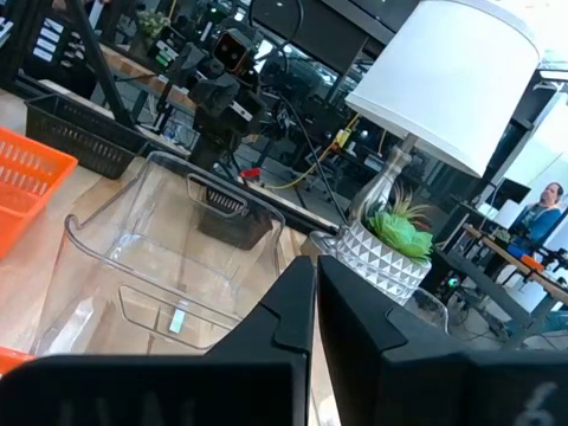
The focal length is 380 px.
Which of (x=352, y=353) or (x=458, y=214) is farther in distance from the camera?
(x=458, y=214)

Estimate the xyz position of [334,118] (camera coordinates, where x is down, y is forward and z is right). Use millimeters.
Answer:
(-1138, 4672, 609)

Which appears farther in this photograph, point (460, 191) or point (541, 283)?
point (460, 191)

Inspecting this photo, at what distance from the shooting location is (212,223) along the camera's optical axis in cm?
54.4

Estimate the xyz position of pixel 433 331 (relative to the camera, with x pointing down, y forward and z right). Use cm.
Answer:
(2.0, 6.5, 2.5)

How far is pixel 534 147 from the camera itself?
4.672 meters

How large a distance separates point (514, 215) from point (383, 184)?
3.677m

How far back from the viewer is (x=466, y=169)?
58.5cm

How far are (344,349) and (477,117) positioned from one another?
0.556m

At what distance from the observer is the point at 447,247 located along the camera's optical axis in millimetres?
4084

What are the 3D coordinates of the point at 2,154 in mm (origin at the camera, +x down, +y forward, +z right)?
(-61, 400, -293)

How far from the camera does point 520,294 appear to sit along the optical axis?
3.242m

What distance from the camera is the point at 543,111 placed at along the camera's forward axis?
4.705 meters

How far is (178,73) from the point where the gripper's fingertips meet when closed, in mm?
482

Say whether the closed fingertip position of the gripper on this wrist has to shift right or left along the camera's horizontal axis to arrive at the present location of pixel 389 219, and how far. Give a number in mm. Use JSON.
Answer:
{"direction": "right", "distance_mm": 141}

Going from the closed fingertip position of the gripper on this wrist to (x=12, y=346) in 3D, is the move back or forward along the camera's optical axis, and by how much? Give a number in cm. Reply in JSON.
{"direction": "forward", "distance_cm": 14.9}

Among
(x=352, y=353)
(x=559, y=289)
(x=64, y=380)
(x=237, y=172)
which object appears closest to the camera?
(x=64, y=380)

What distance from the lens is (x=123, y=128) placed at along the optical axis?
676 millimetres

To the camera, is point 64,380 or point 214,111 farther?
point 214,111

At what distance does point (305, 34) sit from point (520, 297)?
363.5 centimetres

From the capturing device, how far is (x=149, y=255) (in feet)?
1.443

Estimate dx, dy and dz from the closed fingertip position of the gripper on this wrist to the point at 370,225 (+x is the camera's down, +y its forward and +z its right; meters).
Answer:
(0.000, 0.449, 0.115)

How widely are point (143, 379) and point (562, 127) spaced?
5660 millimetres

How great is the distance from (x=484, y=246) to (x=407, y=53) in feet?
11.629

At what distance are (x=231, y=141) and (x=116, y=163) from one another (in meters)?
0.221

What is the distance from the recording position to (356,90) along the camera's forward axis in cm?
61.7

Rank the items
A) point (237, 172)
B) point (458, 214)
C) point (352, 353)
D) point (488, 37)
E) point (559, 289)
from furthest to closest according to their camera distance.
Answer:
point (458, 214)
point (559, 289)
point (237, 172)
point (488, 37)
point (352, 353)
